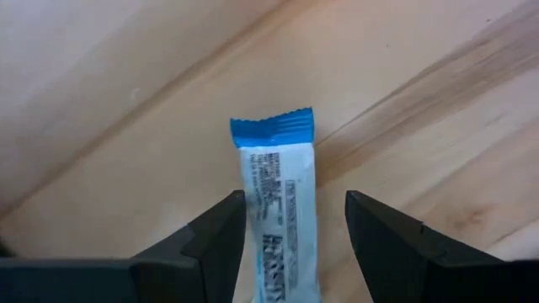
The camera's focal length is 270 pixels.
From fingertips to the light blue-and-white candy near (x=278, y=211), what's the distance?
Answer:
I'd put it at 0.9 centimetres.
